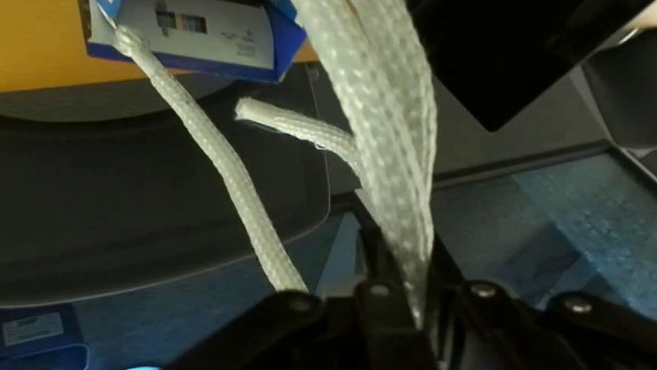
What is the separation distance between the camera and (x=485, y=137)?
321.7 centimetres

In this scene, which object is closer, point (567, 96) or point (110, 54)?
point (110, 54)

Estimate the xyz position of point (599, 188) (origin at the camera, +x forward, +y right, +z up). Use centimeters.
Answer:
(370.9, 171.9, -2.5)

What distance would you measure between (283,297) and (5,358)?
7.861 ft

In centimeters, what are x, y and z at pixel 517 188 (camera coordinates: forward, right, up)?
(356.7, 116.2, -2.4)

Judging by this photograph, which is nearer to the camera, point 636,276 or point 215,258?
point 215,258

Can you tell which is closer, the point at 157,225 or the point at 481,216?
the point at 157,225

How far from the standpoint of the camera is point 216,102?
31.47 inches

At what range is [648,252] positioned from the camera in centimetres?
340.7

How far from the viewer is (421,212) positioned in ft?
0.480

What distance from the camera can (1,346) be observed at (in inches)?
83.54

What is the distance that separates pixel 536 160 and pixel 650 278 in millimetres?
911

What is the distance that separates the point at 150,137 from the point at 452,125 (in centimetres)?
238.8

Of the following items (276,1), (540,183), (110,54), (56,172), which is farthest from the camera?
(540,183)

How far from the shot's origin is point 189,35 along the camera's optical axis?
439 millimetres

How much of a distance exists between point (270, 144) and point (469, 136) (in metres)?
2.498

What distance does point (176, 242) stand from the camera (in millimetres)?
719

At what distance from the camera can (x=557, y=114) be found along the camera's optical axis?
3.404 meters

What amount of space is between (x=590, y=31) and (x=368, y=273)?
683 millimetres

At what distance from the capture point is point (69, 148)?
70.9 centimetres

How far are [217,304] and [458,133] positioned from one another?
1.639 metres

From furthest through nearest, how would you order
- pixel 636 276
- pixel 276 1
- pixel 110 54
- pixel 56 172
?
1. pixel 636 276
2. pixel 56 172
3. pixel 276 1
4. pixel 110 54

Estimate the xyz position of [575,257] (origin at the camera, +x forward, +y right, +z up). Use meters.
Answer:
(3.328, 1.410, -0.417)
